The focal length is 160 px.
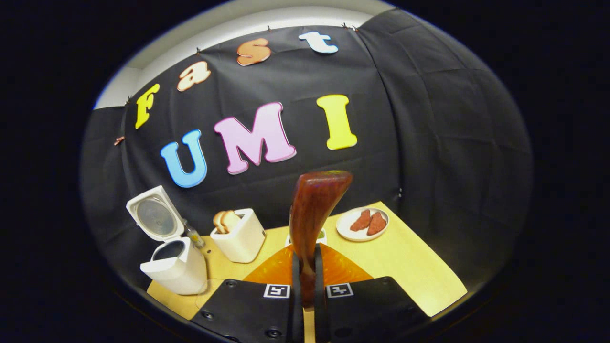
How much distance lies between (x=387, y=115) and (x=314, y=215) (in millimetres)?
880

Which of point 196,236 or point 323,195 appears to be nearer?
point 323,195

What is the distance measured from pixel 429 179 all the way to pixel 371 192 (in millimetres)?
349

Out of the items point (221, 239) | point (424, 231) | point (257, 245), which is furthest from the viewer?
point (424, 231)

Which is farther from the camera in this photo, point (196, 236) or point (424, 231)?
point (424, 231)

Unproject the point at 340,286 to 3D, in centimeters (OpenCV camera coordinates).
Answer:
(1.9, 7.2, 5.9)

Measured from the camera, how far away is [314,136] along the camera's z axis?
2.323 feet

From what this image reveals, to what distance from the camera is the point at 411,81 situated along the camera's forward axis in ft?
1.700

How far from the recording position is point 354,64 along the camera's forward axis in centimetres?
64.7

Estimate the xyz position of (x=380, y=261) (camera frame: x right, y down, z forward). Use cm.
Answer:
(21.1, 28.2, 31.7)

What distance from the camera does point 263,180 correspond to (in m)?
0.727

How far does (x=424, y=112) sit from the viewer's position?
531 mm

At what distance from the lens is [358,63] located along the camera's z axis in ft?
2.122

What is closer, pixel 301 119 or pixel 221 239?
pixel 221 239

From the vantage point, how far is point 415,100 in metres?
0.556

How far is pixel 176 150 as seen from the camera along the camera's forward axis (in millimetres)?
625

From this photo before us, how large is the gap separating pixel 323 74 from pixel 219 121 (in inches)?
23.67

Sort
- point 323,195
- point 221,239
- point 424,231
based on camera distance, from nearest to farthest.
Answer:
point 323,195 < point 221,239 < point 424,231

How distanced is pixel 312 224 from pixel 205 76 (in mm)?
998

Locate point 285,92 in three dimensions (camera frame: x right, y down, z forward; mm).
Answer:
(-93, -438, 650)

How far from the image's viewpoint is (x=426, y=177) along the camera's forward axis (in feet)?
2.023

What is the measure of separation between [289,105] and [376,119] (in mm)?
467

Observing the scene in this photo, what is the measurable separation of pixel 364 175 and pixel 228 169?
70.3 cm
